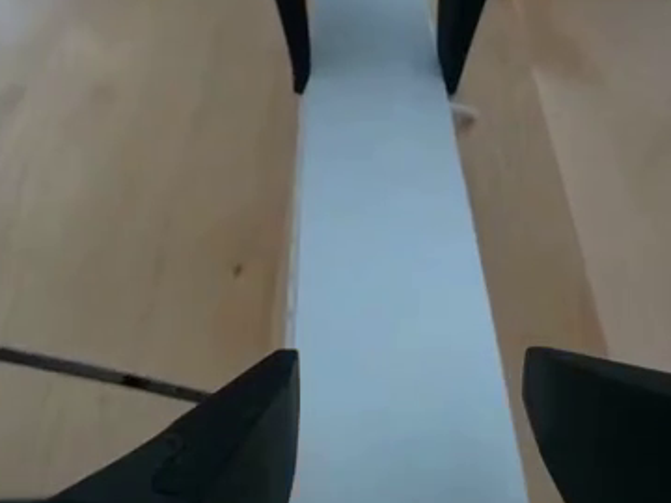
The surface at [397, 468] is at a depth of 122 mm.
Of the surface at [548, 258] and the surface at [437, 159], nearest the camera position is the surface at [437, 159].
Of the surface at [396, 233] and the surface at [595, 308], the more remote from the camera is the surface at [595, 308].
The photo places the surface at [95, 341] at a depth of 209 mm.
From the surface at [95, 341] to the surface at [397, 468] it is 130 mm.
